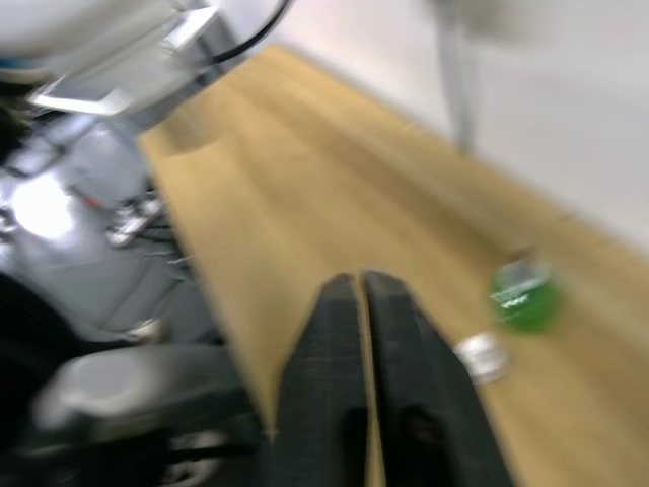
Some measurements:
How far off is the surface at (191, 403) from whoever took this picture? around 17.5 in
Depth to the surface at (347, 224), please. around 15.2 in
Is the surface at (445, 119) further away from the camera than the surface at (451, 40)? yep
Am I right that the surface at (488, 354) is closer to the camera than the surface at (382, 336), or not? nope
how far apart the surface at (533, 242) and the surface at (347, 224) around 6.4 in
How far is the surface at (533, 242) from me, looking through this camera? around 12.3 in
